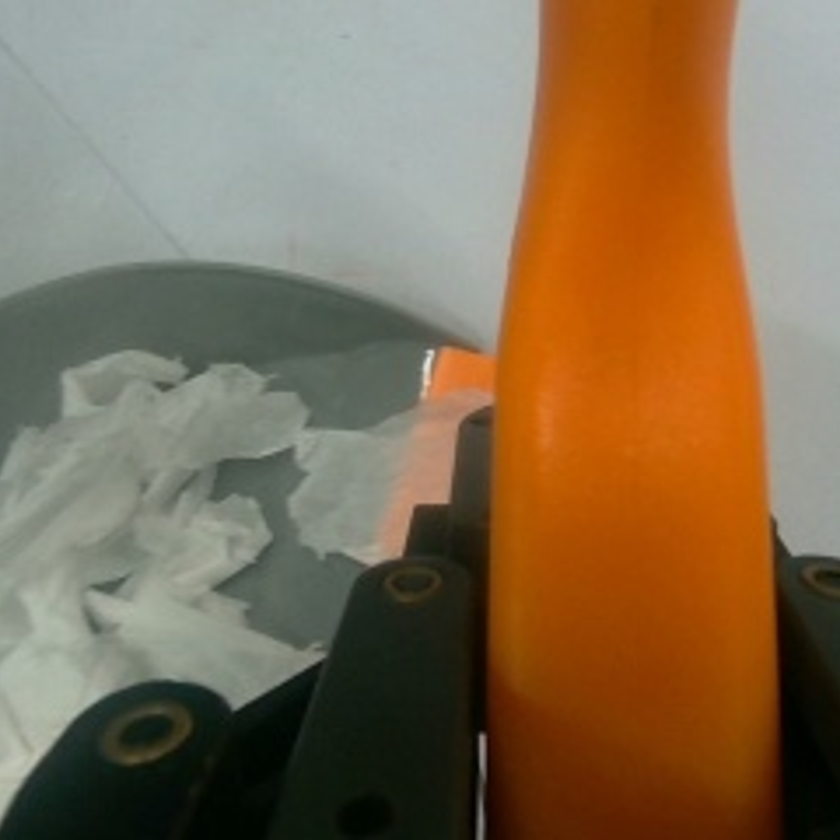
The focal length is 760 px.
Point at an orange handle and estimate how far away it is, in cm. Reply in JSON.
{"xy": [631, 680], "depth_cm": 6.5}
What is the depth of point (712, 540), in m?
0.068
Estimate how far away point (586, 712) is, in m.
0.065
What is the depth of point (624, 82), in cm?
7.8
